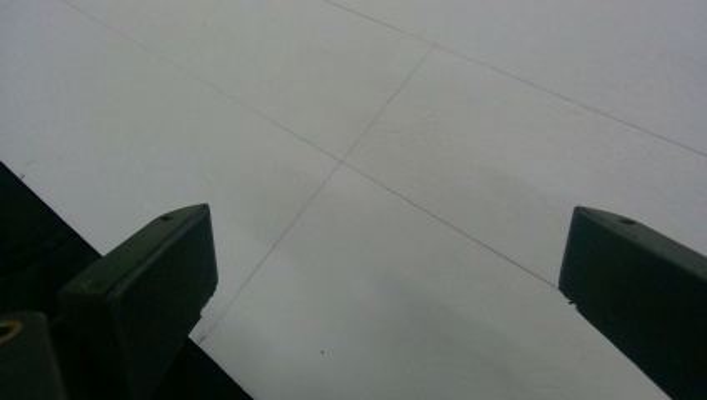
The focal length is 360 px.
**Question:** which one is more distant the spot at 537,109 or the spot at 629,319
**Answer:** The spot at 537,109.

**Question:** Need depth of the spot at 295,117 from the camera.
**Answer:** 20.5 cm.

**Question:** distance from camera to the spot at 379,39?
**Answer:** 22.0 cm.

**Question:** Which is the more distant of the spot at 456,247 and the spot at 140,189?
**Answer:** The spot at 140,189.

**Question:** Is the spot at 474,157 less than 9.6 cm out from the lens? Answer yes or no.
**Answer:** No.

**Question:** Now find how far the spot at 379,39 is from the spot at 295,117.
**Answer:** 7.2 cm.

